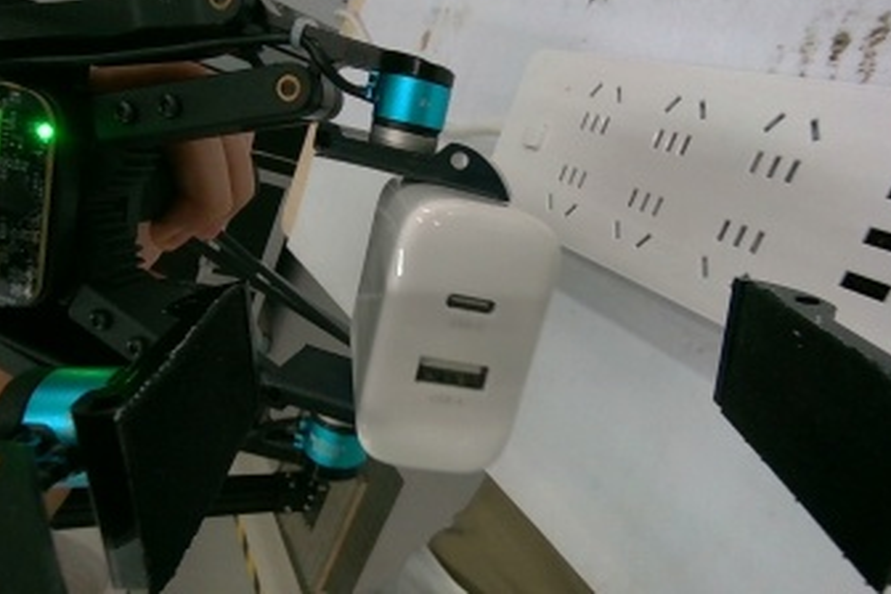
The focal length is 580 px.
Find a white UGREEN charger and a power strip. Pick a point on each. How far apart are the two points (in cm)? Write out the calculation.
White UGREEN charger: at (462, 255), depth ≈ 7.4 cm
Power strip: at (701, 176), depth ≈ 21.3 cm
Offset across the image ≈ 10.3 cm
Depth offset = 21.3 − 7.4 = 13.9 cm
Straight-line distance = √(offset across the image² + depth offset²) = √(10.3² + 13.9²) = 17.3 cm
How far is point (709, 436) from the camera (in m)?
0.22
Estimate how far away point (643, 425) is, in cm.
24.5
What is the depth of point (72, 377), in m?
0.09
